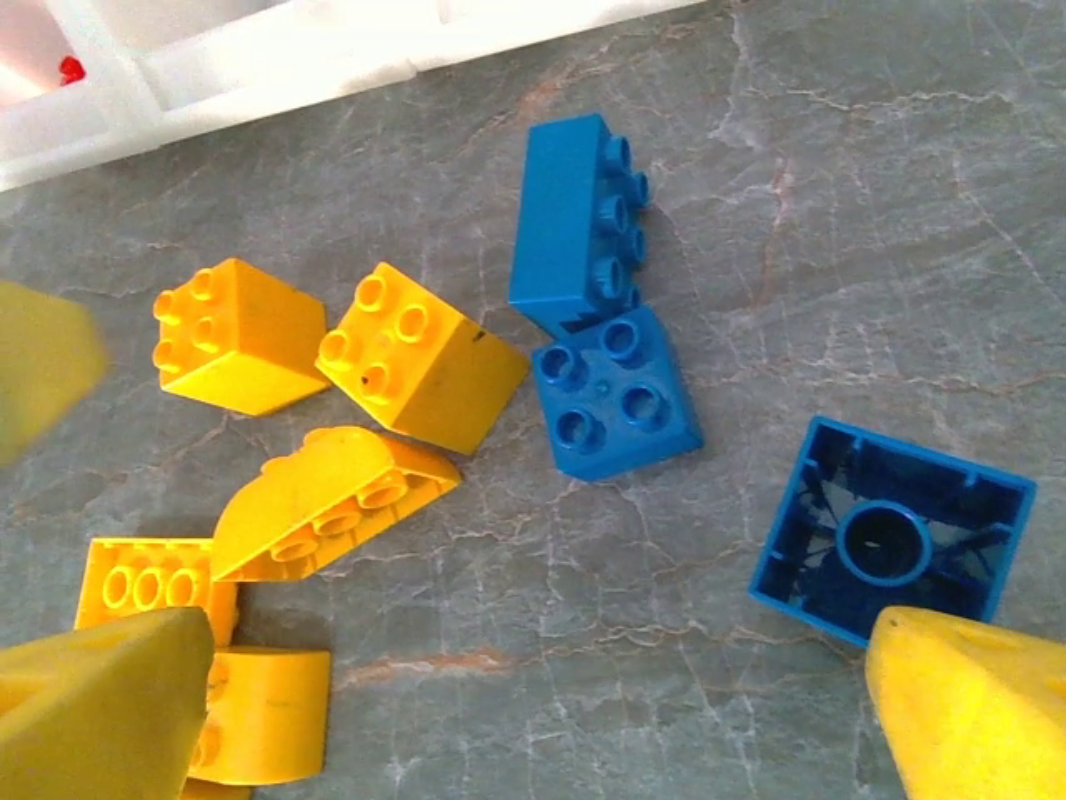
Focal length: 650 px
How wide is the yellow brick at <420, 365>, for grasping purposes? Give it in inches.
about 1.2 inches
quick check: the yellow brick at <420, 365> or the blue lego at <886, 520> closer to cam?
the blue lego
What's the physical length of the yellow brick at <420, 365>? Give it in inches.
about 1.9 inches
